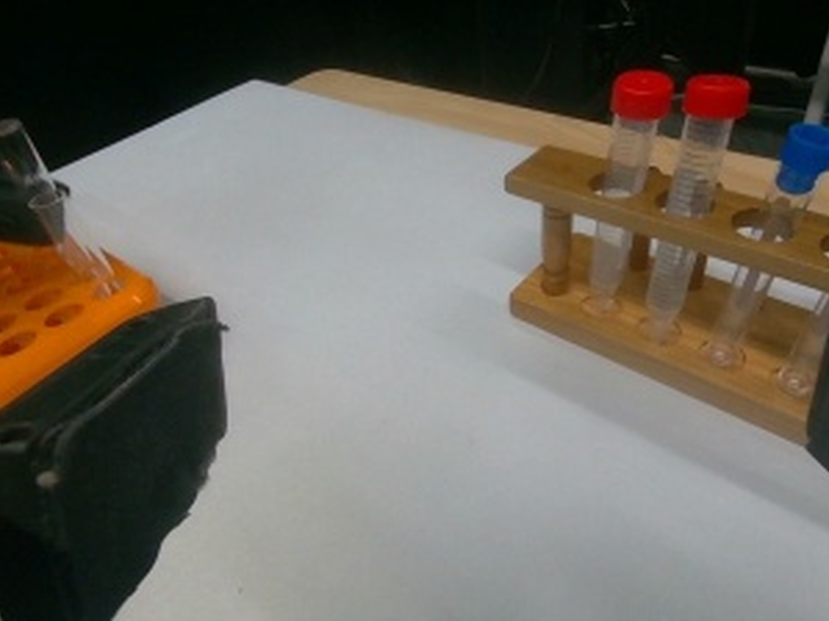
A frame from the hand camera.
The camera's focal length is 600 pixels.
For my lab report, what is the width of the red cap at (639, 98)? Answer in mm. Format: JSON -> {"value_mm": 19}
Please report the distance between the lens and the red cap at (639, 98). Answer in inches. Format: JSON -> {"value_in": 8.4}
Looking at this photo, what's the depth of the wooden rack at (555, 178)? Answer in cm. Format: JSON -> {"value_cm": 26.1}
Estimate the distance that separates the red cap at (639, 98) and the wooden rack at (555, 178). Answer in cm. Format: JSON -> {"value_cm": 5.6}
